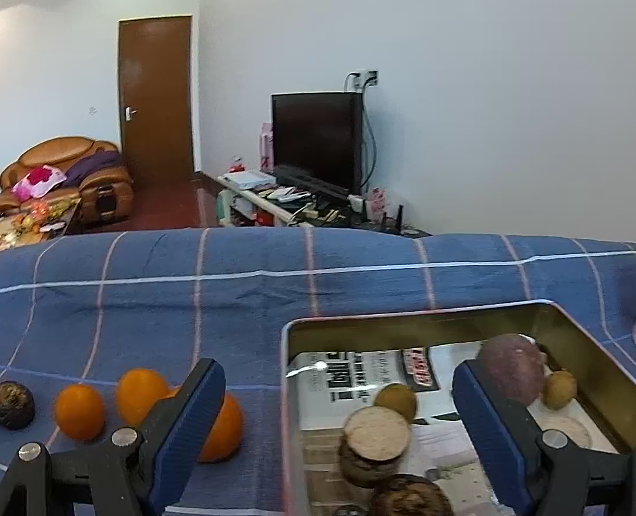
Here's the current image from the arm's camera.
Input: What's the depth to point [564, 256] in metres? Round it.
Output: 0.3
Input: Find the depth of point [96, 43]. I need it in metres. Round it.
Output: 2.9
Input: depth from camera for point [596, 39]
I need it in metres. Round it.
Output: 0.6
Input: Give me the range from the camera to point [139, 217]. I need it in metres. Round it.
Output: 3.0
Input: What depth would a depth sensor at the camera report for point [130, 80] in metres? Round it.
Output: 3.3
Input: distance camera point [409, 209]
I need it in metres. Round it.
Output: 1.5
